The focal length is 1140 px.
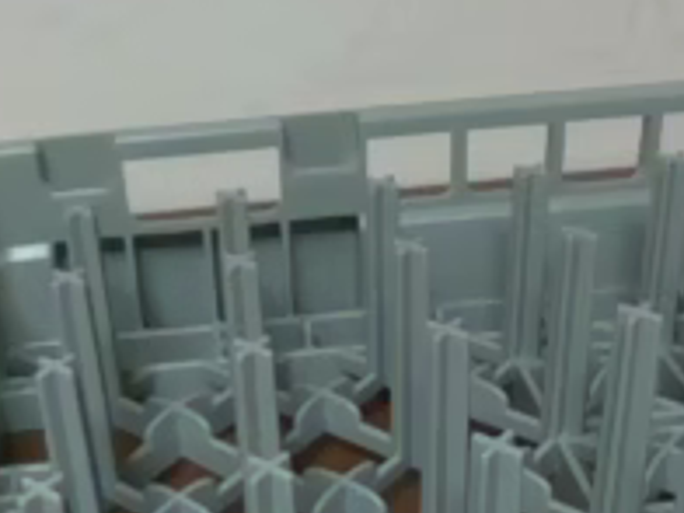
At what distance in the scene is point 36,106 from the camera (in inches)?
22.54

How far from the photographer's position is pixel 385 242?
44.6 centimetres

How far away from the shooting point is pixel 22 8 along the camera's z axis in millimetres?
553

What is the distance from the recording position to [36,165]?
0.434 meters

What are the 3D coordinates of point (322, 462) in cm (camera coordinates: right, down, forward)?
(-0.7, 7.2, 39.4)

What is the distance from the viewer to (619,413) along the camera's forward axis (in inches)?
13.22

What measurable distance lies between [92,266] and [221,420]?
0.279 feet

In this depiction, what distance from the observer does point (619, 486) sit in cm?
34.2

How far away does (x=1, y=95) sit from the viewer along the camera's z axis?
0.569m

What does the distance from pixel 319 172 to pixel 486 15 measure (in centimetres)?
18.5

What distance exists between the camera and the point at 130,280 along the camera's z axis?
17.81 inches

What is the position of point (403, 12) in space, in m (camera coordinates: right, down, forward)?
(0.029, -0.121, 0.581)

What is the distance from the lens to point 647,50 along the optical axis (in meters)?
0.608

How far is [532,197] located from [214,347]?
139mm

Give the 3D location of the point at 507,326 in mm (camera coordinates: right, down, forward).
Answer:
(65, 28, 454)
